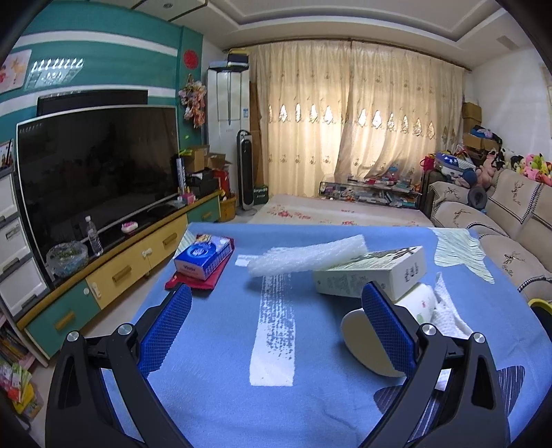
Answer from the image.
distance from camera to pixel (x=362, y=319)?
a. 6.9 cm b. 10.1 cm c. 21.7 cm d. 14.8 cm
d

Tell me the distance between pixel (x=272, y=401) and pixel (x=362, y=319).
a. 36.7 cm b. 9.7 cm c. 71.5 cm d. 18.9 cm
b

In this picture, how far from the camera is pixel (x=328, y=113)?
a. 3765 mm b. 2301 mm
b

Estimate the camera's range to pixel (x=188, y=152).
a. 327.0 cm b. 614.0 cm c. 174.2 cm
c

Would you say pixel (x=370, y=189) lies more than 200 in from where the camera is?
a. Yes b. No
b

